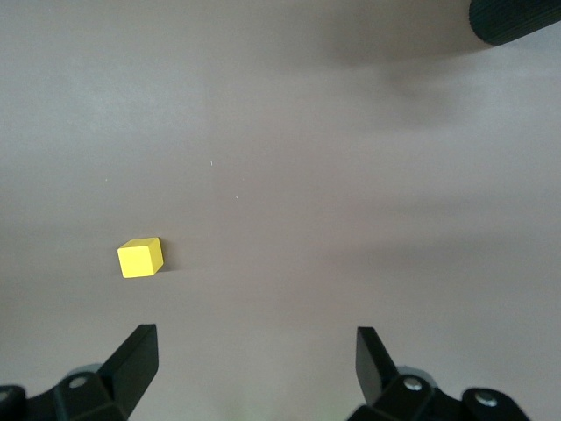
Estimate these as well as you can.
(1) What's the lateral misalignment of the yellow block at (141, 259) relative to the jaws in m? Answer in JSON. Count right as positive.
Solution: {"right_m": -0.202}
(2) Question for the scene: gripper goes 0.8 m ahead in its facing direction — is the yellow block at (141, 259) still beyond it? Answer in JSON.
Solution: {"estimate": false}
